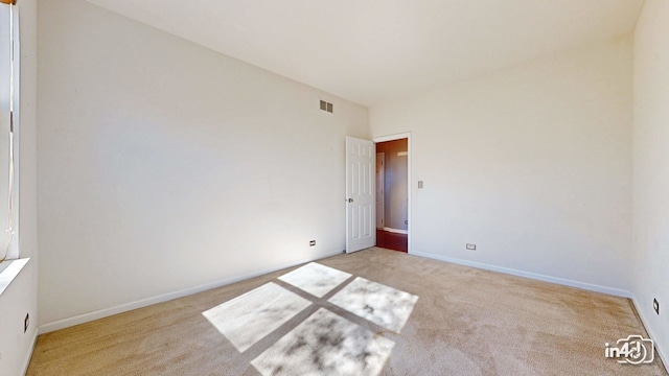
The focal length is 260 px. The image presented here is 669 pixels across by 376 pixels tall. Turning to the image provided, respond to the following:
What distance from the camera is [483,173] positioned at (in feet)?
12.1

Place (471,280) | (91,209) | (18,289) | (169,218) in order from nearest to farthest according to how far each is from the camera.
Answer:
(18,289) < (91,209) < (169,218) < (471,280)

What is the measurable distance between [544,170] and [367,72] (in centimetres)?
261

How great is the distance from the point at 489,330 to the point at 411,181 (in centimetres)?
271

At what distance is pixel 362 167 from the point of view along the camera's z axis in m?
4.93

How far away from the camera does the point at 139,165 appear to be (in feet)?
8.34

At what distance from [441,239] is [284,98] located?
10.8 ft

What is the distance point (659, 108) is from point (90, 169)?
4.66 metres

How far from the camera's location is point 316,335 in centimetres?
204

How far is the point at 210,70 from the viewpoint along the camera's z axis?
3016 millimetres

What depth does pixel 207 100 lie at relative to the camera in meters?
2.99

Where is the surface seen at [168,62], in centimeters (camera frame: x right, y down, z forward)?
(-176, -133, 272)

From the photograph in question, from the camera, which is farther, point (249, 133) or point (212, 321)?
point (249, 133)

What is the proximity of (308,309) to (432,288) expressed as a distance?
1470mm

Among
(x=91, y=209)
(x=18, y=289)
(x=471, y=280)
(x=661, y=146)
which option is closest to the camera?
(x=18, y=289)

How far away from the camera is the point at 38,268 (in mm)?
2080

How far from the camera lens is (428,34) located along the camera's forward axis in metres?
2.72

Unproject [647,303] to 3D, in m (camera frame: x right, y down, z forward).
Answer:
(2.61, 0.96, 2.14)

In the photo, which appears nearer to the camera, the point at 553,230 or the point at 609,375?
the point at 609,375

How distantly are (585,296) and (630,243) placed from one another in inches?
28.1

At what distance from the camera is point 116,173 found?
242 cm

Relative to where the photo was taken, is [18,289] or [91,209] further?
[91,209]

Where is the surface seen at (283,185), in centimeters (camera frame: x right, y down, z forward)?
(-74, -4, 376)
